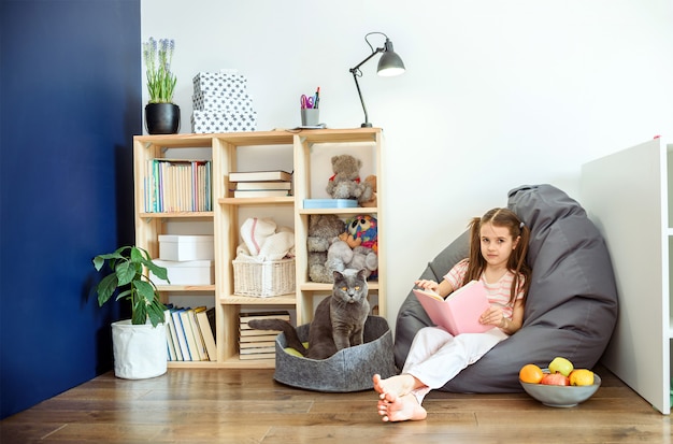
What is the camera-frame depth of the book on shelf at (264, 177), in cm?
299.2
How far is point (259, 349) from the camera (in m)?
2.939
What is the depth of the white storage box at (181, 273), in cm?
299.8
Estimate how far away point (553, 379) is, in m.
2.104
